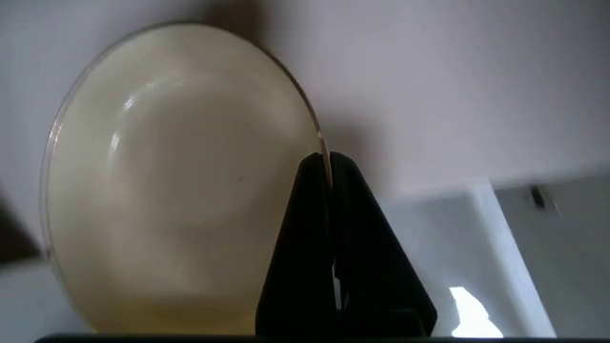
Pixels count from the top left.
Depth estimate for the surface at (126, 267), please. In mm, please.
Approximately 170 millimeters.
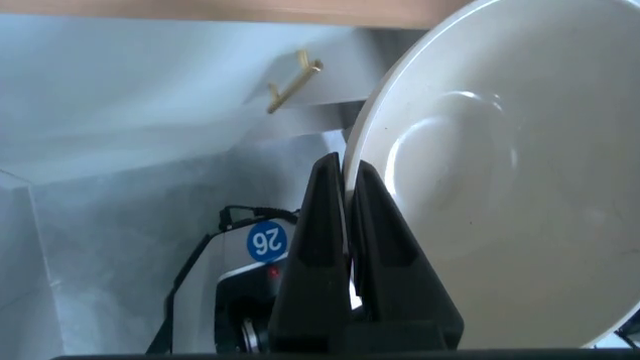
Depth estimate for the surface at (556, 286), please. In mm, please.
Approximately 180 millimeters.
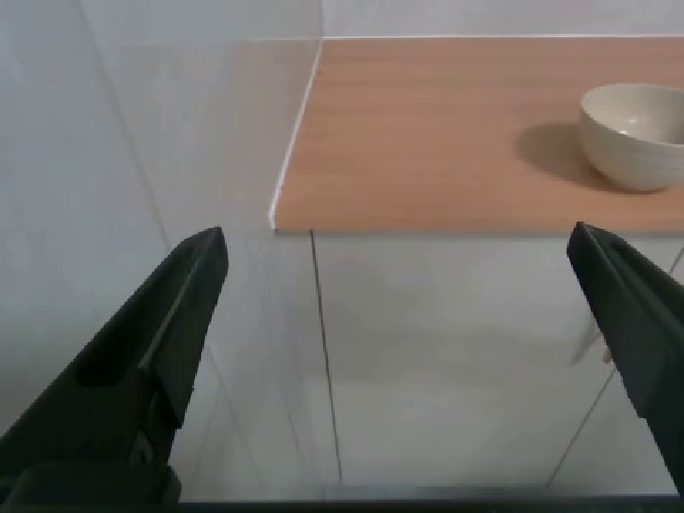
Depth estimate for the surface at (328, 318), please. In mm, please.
Approximately 470 millimeters.
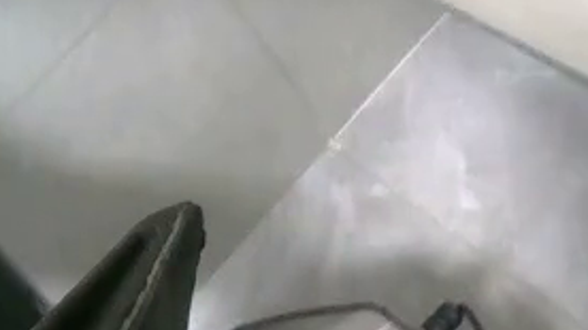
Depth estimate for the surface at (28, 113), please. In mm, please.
Approximately 752 millimeters.
